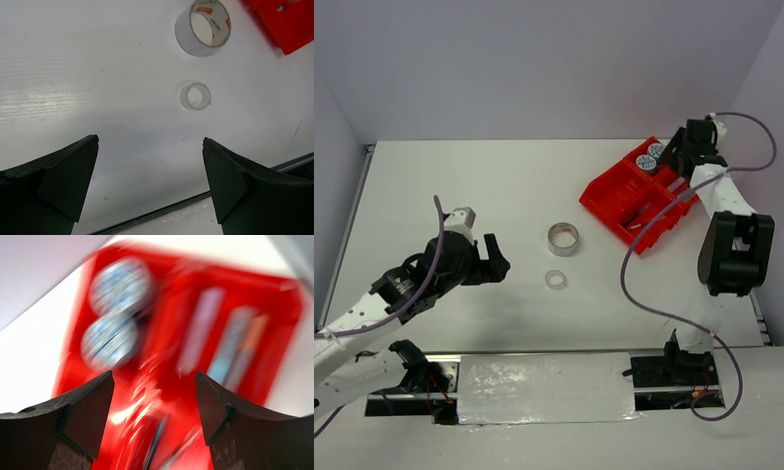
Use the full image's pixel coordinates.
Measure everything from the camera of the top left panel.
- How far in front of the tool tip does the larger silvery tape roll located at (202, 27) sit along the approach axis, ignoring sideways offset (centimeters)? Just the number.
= 27.4
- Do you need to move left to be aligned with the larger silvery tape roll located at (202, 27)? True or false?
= False.
